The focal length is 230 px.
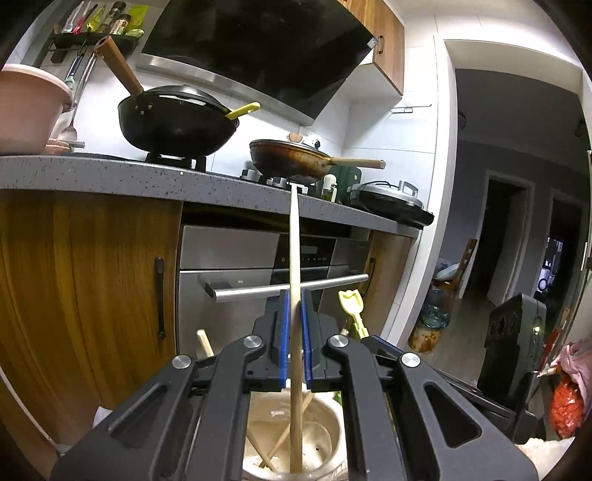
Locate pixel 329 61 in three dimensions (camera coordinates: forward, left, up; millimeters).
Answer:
(802, -170, 838)

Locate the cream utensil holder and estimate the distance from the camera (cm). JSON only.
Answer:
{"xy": [326, 437], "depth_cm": 11.3}

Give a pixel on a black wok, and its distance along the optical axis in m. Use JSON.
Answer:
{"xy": [178, 122], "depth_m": 0.407}

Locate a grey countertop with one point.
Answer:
(93, 174)

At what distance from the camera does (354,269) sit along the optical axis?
0.705m

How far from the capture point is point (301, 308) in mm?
109

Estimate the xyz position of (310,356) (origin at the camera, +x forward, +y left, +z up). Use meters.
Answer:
(0.078, -0.007, -0.043)

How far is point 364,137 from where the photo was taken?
1.228 meters

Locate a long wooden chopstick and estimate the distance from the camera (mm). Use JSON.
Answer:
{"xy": [294, 259], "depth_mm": 145}

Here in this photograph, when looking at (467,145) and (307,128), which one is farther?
(467,145)

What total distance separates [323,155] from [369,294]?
54.4cm

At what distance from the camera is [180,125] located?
0.417 m

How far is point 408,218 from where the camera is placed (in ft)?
2.554

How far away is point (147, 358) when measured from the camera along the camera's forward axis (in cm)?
32.7

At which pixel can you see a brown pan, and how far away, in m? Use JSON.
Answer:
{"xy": [289, 159], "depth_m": 0.702}

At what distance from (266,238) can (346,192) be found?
72.5cm

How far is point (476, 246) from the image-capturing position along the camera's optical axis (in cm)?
256.3

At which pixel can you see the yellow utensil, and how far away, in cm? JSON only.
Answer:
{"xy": [350, 307], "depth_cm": 20.5}

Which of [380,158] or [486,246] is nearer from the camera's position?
[380,158]

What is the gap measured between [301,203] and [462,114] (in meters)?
2.654

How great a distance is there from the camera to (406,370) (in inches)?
2.46

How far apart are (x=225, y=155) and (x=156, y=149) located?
471 mm
